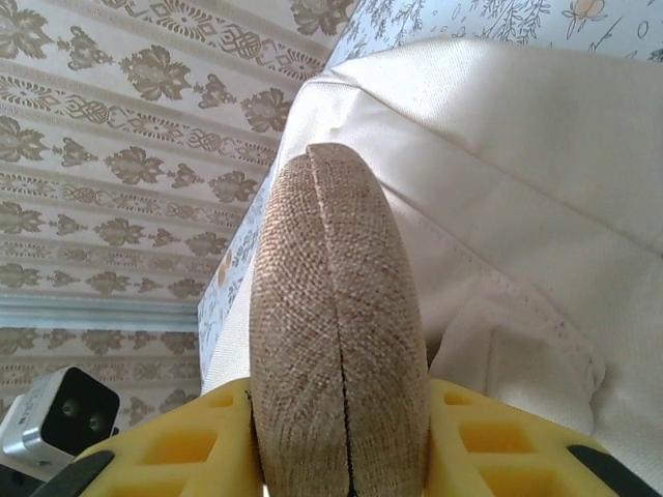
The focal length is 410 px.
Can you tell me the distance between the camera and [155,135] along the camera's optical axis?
50.8 centimetres

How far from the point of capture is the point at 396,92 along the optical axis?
0.685ft

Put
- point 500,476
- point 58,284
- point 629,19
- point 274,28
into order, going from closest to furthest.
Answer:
point 500,476 < point 629,19 < point 274,28 < point 58,284

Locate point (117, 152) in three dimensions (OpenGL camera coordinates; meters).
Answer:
(-0.279, 0.123, -0.516)

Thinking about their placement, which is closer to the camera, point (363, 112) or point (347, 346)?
point (347, 346)

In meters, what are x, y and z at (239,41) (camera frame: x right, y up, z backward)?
(-0.104, 0.225, -0.439)

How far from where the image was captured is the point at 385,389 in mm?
63

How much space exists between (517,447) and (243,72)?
48.6 centimetres

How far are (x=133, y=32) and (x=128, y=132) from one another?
0.126 m

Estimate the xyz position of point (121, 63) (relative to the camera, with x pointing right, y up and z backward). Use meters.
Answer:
(-0.229, 0.198, -0.430)

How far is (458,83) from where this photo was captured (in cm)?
19.9

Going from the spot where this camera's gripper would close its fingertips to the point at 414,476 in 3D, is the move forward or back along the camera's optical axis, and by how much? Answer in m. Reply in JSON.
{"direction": "back", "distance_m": 0.026}

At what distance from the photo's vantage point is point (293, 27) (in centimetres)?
43.9

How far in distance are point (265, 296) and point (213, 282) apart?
67.2cm

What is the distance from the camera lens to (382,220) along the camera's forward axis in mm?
72

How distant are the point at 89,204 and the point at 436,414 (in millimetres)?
626

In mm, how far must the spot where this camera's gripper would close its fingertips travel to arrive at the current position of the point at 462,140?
148

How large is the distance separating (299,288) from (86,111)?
51.5 centimetres

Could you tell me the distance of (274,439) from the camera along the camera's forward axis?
0.213 feet

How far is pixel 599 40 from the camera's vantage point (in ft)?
0.644

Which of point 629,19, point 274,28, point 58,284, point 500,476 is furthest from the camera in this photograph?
point 58,284

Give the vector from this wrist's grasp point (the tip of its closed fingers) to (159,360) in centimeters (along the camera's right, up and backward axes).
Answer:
(-33.8, -18.1, -67.9)

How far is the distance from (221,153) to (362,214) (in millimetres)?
522

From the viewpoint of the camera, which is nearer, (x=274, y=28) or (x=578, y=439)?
(x=578, y=439)

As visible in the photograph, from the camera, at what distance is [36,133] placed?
0.471 meters

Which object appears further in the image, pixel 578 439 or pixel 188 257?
pixel 188 257

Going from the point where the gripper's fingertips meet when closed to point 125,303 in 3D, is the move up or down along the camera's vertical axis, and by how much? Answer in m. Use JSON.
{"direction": "down", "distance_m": 0.071}
